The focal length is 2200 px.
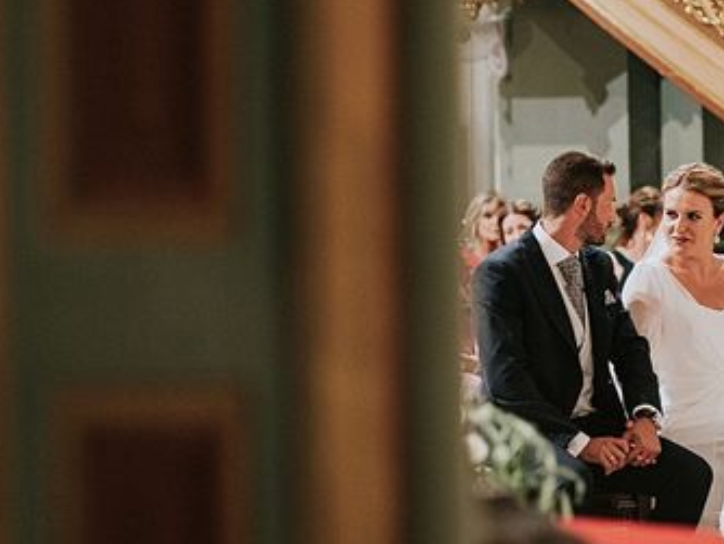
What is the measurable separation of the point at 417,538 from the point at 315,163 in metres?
0.33

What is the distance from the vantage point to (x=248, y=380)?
186 centimetres

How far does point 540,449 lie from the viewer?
9.92 ft

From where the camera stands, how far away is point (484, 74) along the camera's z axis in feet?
38.3

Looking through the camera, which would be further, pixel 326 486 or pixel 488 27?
pixel 488 27

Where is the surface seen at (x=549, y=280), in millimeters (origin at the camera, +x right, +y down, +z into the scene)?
(566, 26, 6635)

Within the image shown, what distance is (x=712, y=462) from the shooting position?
23.1 feet

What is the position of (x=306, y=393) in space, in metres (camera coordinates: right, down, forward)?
(-0.05, 0.10, 1.86)

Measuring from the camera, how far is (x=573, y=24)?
11.6 meters

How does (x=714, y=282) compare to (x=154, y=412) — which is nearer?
(x=154, y=412)

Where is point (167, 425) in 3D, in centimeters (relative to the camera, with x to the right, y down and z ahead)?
(-16, 13, 185)

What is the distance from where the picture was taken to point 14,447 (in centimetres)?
182

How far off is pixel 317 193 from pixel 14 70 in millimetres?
272

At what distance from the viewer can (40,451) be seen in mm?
1832

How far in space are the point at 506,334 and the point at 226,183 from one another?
4693 millimetres

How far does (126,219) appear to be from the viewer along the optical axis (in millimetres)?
1854

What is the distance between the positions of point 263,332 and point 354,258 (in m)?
0.10

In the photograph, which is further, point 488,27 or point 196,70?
point 488,27

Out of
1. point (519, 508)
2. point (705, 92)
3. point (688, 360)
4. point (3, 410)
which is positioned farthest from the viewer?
point (705, 92)

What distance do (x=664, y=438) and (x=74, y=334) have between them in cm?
527

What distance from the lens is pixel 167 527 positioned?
1.85m

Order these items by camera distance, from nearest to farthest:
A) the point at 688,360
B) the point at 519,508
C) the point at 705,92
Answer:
the point at 519,508, the point at 688,360, the point at 705,92

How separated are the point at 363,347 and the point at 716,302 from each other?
534 centimetres
